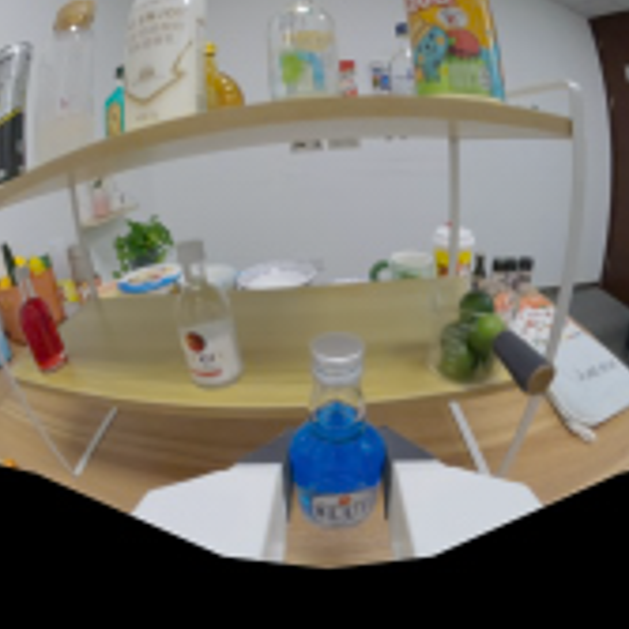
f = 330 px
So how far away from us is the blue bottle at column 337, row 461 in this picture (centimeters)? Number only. 10.0
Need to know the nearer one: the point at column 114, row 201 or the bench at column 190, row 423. bench at column 190, row 423
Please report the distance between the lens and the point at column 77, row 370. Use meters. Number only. 0.235
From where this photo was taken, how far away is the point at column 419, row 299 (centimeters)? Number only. 31.9
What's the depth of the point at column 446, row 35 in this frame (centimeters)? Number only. 11.3
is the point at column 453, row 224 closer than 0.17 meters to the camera no
